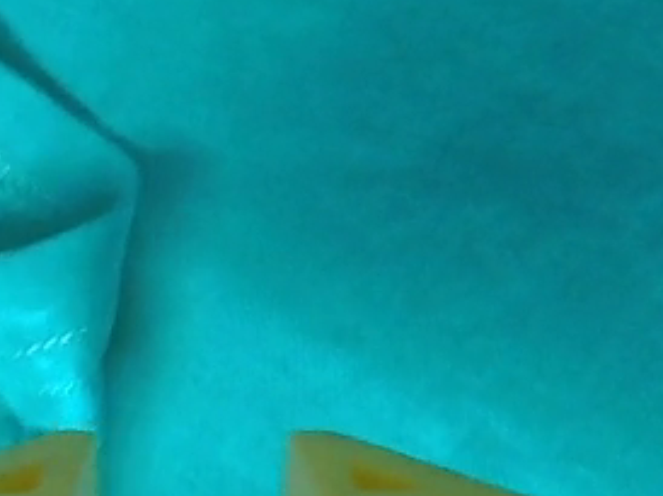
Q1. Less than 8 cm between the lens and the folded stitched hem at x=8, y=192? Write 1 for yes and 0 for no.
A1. 0

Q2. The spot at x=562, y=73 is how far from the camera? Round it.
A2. 13 cm.

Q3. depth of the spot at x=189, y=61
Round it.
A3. 13 cm.

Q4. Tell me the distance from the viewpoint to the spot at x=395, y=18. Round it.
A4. 13 cm.

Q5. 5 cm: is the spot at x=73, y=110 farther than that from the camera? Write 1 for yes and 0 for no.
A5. 1

